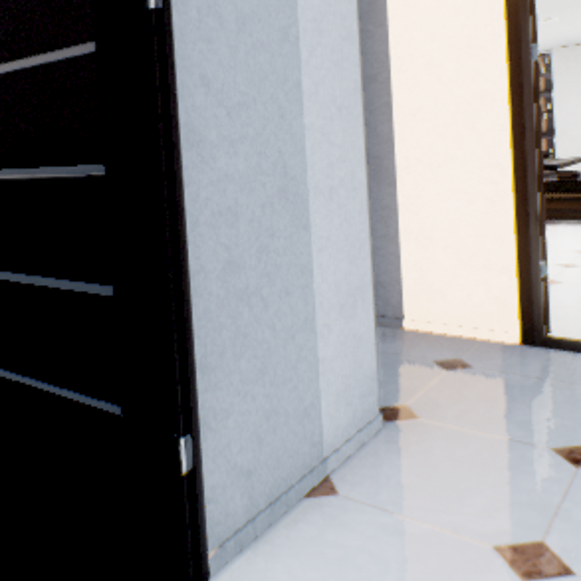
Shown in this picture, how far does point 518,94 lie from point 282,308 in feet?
7.47

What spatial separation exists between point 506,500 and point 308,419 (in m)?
0.71

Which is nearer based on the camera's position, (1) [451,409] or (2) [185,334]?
(2) [185,334]

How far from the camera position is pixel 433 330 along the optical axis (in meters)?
4.36

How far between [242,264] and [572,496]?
1400 mm

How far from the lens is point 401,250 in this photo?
14.3 feet

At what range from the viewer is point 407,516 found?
2.37m

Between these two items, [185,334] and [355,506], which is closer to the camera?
[185,334]

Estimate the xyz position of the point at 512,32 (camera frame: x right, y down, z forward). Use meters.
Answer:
(1.26, -1.50, 3.64)

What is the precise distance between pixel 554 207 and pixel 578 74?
690 centimetres

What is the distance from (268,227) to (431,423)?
1.35 metres

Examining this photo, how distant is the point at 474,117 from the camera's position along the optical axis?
3.89 metres

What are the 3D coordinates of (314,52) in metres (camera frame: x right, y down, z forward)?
(0.09, -0.92, 2.35)

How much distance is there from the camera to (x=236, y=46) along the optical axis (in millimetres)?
1956

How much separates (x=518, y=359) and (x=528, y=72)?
1649 millimetres

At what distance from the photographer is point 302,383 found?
2.45 metres

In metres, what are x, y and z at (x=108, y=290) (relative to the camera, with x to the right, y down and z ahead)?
(-0.58, -0.01, 1.96)

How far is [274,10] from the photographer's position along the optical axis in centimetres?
211

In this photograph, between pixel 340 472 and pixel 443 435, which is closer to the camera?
pixel 340 472

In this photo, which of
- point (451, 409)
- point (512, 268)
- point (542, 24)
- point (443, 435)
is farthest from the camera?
point (542, 24)

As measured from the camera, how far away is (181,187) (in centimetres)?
177

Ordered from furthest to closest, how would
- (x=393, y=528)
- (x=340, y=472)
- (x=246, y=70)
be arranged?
(x=340, y=472)
(x=393, y=528)
(x=246, y=70)

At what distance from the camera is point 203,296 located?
193 cm
